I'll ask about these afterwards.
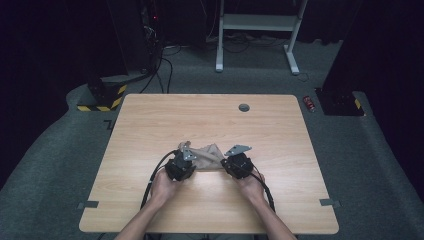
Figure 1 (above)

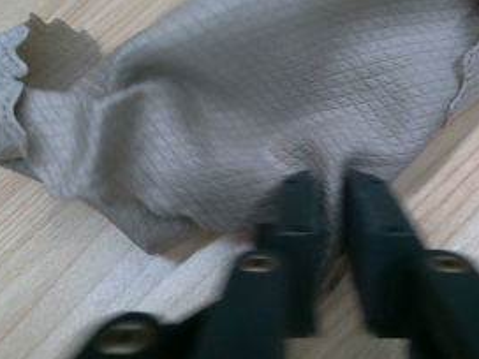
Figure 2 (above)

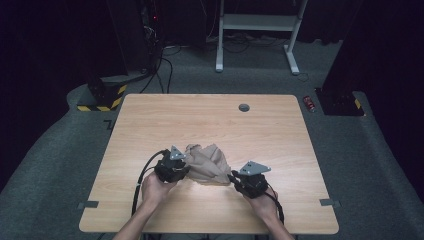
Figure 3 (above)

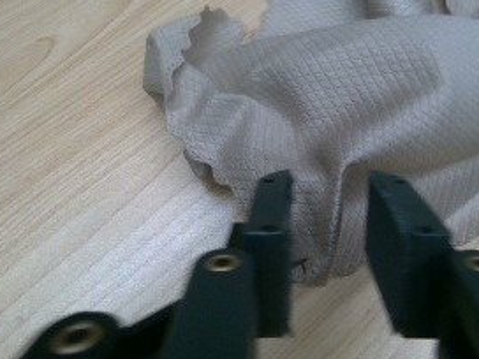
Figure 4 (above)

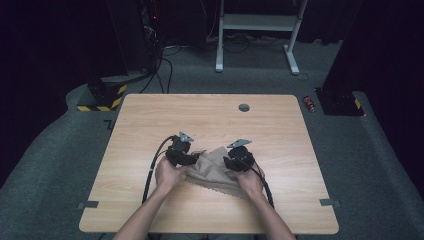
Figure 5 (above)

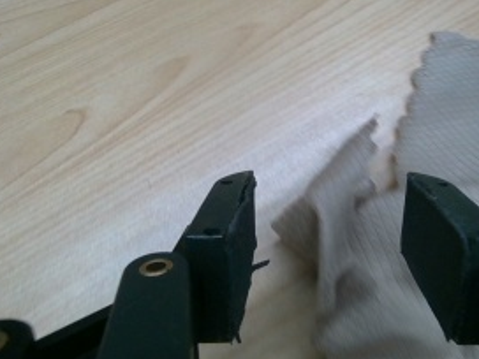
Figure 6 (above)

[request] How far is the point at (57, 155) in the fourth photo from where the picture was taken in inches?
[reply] 7.0 inches.
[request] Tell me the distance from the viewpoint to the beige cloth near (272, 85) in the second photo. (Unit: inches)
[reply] 3.7 inches.
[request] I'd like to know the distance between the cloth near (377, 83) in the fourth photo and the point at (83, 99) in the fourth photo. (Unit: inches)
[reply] 5.5 inches.
